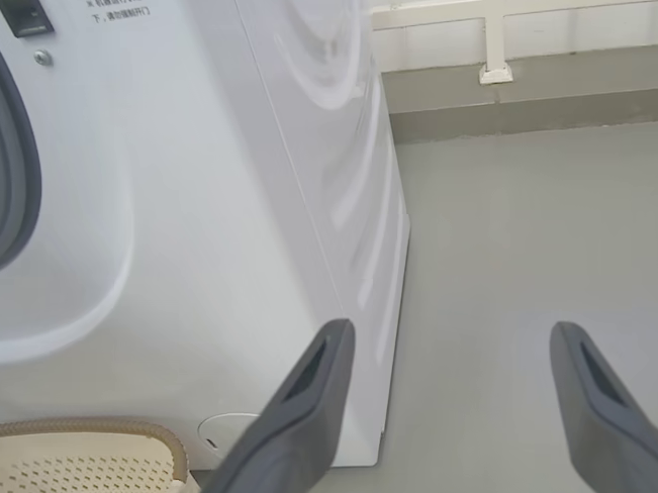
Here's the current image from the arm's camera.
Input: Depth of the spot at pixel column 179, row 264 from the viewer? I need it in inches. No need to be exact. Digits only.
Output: 13
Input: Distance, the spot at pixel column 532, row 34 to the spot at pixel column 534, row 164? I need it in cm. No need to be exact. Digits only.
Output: 36
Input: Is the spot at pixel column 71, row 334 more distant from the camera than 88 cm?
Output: No
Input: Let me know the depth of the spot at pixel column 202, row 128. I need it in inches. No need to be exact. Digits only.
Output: 11
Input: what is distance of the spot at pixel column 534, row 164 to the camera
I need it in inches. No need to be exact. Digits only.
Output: 33
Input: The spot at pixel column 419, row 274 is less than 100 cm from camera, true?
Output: Yes
